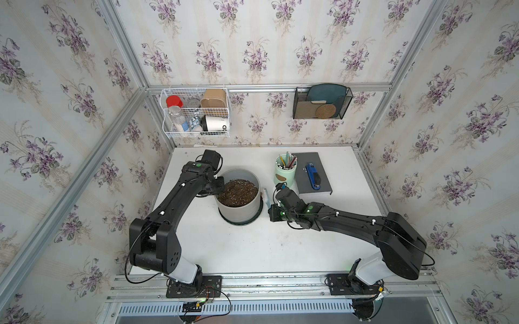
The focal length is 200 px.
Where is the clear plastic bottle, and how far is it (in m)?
(177, 117), 0.872 m
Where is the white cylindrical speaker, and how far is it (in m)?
(208, 123), 0.942 m
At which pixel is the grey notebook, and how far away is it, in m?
(311, 177), 1.010 m
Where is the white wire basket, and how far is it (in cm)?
(186, 114), 95.8 cm
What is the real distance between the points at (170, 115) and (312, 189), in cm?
74.2
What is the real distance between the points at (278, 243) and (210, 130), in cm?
60.5
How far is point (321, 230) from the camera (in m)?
0.607
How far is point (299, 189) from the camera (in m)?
0.982
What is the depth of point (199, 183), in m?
0.569
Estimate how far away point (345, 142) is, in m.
1.279
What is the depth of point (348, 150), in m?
1.214
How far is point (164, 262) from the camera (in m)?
0.432
